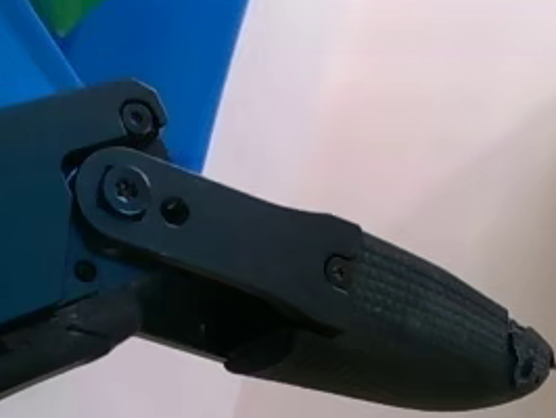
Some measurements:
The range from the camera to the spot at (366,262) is 0.094 m.
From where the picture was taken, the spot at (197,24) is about 0.342 m away.
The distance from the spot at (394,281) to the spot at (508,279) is 0.691 m.
